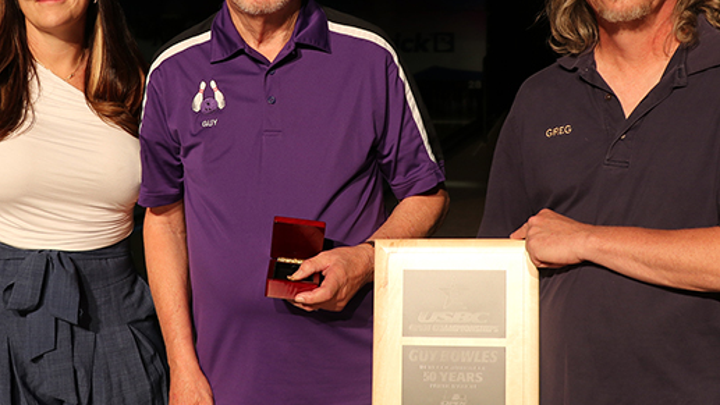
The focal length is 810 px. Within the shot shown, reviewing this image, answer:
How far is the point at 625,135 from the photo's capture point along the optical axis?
1.09 meters

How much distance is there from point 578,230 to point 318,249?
35 cm

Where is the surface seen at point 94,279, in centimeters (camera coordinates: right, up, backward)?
(-43, -12, -132)

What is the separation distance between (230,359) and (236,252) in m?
0.17

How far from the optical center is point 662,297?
3.54 feet

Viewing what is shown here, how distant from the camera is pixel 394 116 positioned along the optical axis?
1256mm

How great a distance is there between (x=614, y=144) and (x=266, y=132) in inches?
19.4

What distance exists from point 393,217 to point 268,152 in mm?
219

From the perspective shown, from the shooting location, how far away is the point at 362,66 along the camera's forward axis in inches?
48.4

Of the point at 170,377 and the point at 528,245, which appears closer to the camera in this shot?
the point at 528,245

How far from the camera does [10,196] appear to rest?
4.19 feet

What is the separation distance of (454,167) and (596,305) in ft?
18.7

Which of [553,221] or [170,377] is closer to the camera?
[553,221]

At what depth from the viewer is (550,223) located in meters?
1.08

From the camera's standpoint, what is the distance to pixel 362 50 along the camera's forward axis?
1.24 metres

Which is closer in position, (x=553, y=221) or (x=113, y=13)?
(x=553, y=221)

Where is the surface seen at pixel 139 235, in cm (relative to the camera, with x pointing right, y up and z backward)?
(-119, -18, -438)

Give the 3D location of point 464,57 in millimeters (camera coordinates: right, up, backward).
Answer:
(1225, 1703, -9503)

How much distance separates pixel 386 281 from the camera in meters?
1.09

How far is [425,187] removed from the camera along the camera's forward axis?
4.22 feet

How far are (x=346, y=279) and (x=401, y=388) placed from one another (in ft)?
0.54
